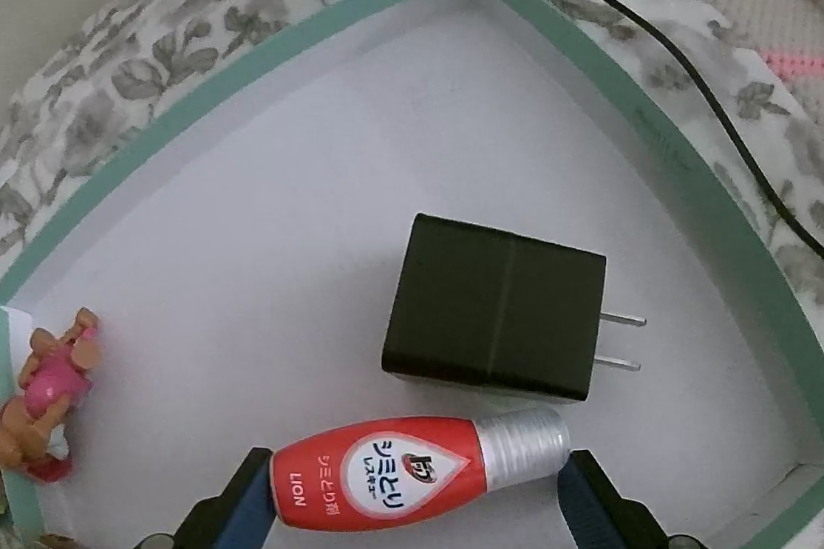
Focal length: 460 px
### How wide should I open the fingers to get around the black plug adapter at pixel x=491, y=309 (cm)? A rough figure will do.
5

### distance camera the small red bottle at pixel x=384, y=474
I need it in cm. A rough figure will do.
10

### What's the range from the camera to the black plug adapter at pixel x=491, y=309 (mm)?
110

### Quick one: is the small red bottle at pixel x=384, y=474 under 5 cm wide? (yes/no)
Yes

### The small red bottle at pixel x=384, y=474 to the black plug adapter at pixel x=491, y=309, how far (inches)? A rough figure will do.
2

